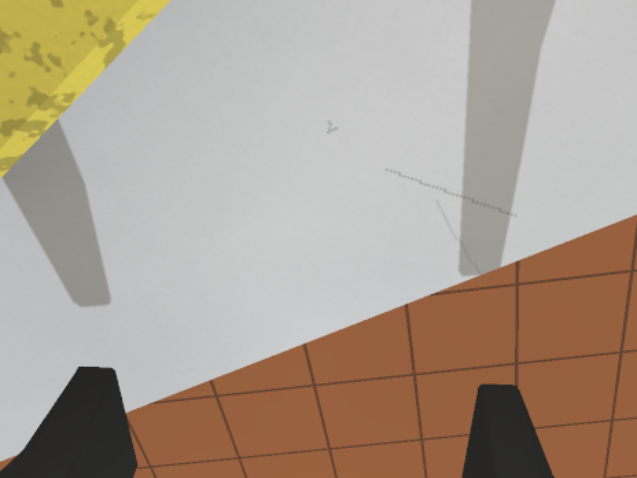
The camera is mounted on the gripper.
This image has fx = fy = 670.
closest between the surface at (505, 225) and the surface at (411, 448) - the surface at (505, 225)
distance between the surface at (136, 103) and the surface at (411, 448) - 9.7 cm
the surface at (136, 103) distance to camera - 10.5 cm
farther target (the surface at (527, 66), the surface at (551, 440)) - the surface at (551, 440)
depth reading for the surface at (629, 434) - 14.9 cm
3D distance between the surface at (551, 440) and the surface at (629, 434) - 1.7 cm
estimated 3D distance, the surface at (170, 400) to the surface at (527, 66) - 9.8 cm
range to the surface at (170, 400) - 14.4 cm
